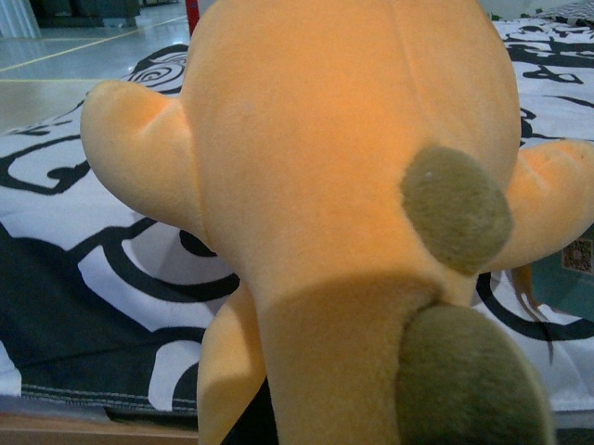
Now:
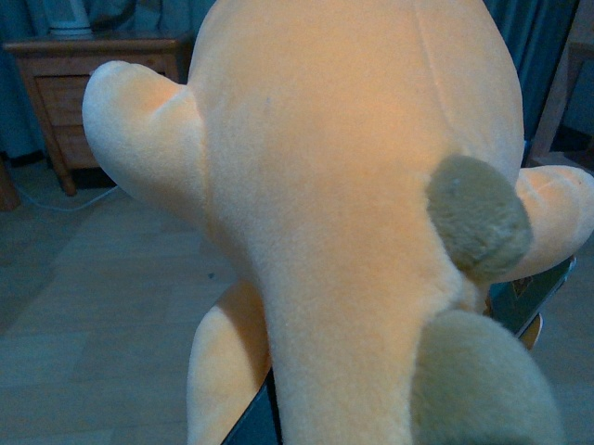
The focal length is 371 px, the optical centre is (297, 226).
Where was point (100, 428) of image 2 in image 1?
out of view
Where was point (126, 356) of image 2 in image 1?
hidden
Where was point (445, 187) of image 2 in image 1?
moved
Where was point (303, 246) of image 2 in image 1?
moved
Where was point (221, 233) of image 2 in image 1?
on the gripper
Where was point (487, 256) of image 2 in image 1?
on the gripper
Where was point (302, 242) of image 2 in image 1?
moved
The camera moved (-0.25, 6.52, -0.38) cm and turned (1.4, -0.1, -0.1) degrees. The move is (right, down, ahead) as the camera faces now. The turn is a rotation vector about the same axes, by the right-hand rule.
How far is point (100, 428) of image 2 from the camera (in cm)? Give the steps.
Same point in image 1: out of view, so can't triangulate
Estimated depth ≈ 60.9 cm
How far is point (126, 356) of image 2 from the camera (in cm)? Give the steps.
Same point in image 1: hidden, so can't triangulate
Estimated depth ≈ 73.8 cm
